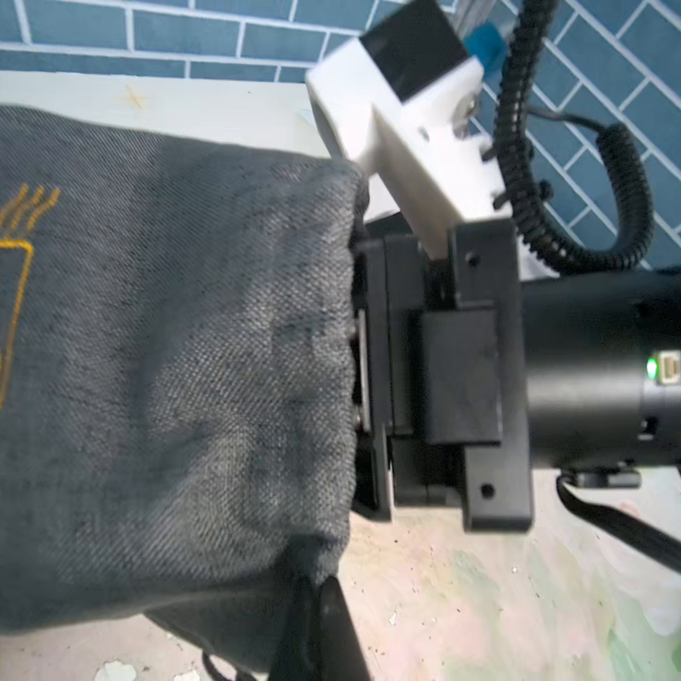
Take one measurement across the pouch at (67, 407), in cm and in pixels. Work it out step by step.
Actual size ≈ 13.5 cm
Edges: (57, 624), (81, 121)
Size in pixels = √((81 − 57)² + (624 − 121)²) = 504 px
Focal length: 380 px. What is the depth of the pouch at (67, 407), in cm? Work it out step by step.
Depth = focal length × actual size / size in pixels = 380 × 13.5 / 504 = 10.2 cm
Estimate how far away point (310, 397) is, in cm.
8.7
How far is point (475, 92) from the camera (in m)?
0.118
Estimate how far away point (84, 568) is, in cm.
9.0
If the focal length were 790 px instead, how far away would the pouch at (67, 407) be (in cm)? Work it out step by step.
Depth = focal length × actual size / size in pixels = 790 × 13.5 / 504 = 21.2 cm
